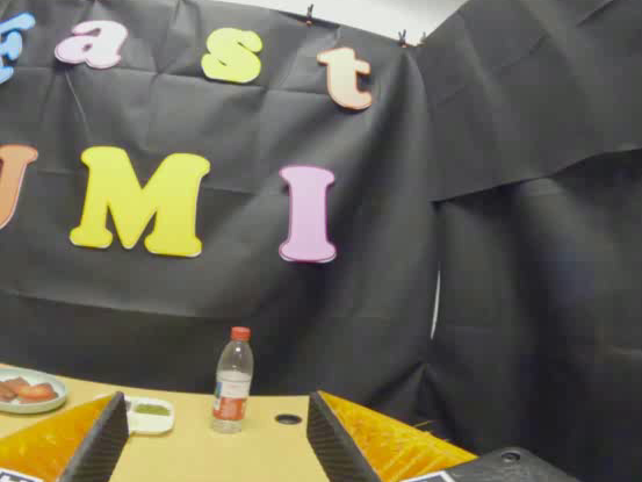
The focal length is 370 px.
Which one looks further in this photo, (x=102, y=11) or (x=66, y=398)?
(x=102, y=11)

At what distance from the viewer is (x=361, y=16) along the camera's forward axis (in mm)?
1224

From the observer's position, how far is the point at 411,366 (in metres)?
1.061

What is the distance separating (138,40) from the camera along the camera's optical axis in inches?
35.67

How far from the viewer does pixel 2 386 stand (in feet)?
1.509

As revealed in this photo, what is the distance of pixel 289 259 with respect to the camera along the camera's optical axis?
3.301ft

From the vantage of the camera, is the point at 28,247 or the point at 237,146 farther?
the point at 237,146

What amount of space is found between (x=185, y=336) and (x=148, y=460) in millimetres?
484

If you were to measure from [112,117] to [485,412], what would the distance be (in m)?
1.356

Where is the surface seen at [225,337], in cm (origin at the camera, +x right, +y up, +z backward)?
(-23.6, -28.8, -91.6)

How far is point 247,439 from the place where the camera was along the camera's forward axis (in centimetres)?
54.4

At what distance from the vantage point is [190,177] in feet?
3.069

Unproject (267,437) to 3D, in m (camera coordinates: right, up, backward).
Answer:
(-0.071, -0.390, -0.560)

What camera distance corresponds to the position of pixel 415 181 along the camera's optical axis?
3.720 ft

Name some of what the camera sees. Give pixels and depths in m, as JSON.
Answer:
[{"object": "plastic bottle", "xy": [232, 380], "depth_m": 0.582}, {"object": "small white dish", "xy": [150, 414], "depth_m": 0.557}]

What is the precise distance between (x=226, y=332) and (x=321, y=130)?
2.353 ft

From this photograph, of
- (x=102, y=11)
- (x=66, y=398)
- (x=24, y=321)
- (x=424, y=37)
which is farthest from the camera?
(x=424, y=37)

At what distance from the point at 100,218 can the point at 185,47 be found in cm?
66.6
